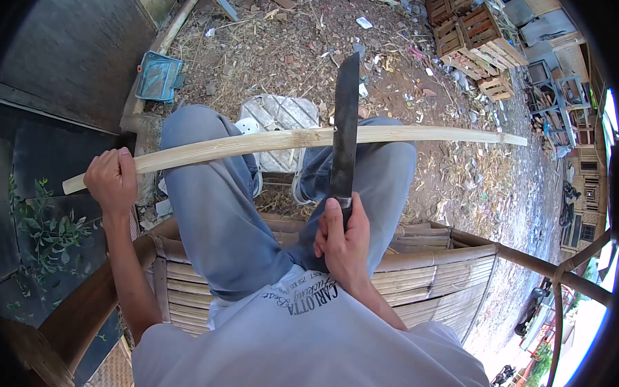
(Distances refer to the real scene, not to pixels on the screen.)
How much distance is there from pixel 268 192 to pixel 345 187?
886mm

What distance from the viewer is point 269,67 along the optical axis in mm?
1097

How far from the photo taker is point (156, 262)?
421mm

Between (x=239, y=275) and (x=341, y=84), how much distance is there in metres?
0.316

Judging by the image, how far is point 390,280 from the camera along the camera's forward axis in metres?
0.605

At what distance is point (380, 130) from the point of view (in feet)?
0.898

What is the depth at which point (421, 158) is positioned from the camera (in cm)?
135.0

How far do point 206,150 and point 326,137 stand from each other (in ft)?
0.473

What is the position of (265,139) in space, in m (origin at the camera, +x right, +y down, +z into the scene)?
(-0.050, -0.062, 0.238)

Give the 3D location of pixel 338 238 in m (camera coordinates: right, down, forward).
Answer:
(0.034, 0.053, 0.245)

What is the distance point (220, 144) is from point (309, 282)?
0.765 ft

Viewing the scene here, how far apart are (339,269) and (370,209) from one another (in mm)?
111

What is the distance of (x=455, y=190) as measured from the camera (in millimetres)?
1421

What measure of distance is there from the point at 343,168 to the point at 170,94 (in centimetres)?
124.0

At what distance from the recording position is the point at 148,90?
876mm

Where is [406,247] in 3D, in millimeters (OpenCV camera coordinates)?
(530, 294, 1052)

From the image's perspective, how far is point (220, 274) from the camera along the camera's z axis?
11.22 inches

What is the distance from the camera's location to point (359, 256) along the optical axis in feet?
0.818
